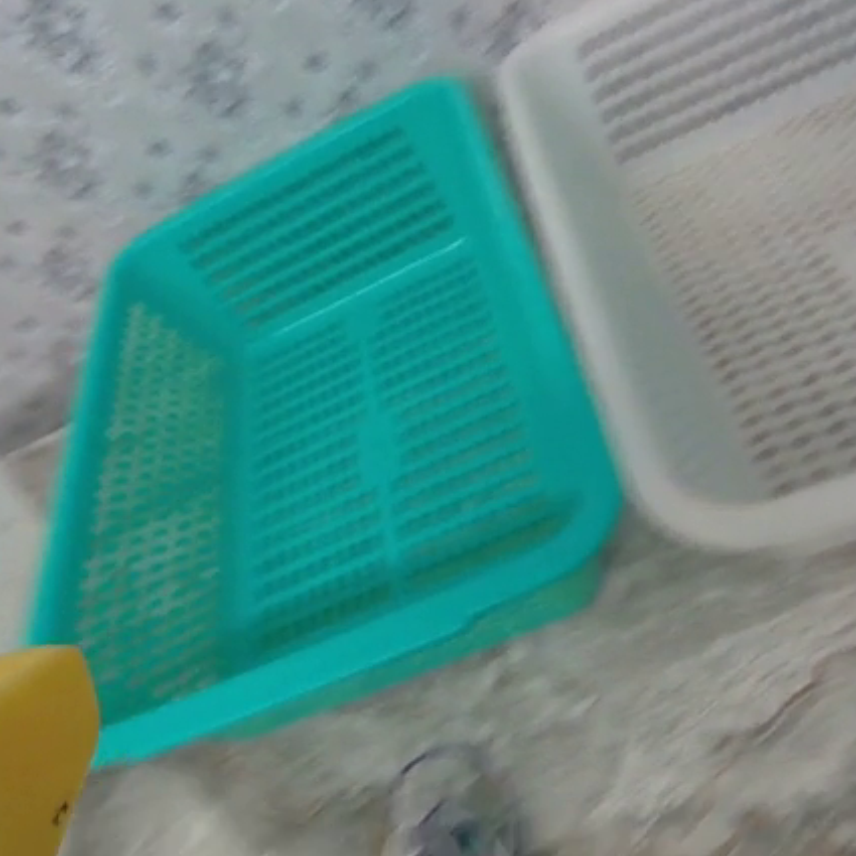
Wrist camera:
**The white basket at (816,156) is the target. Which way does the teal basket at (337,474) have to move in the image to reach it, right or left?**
right

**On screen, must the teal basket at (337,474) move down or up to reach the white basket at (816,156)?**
up

